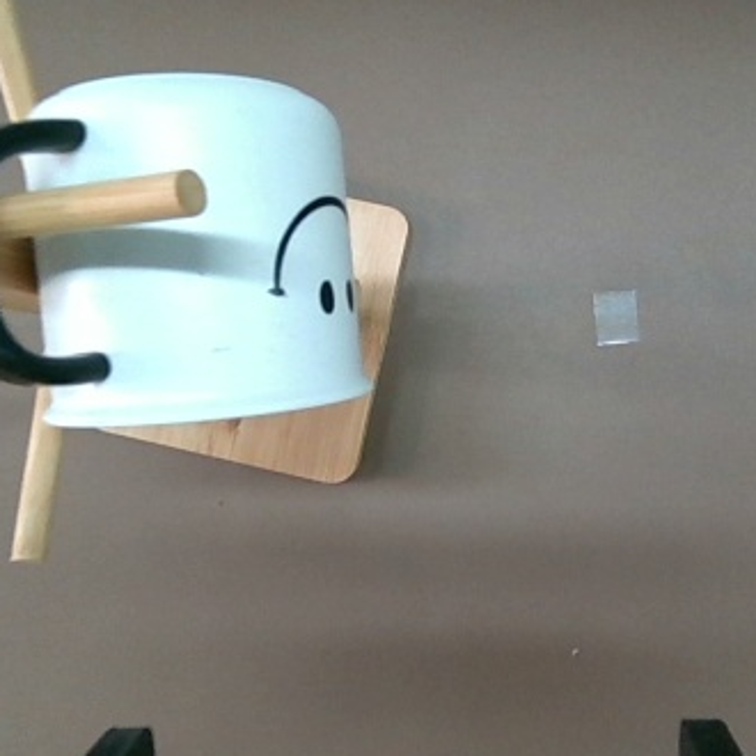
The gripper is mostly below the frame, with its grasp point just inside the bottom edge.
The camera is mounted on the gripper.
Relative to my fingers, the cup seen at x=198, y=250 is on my left.
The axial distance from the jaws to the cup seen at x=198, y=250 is 0.068 m.
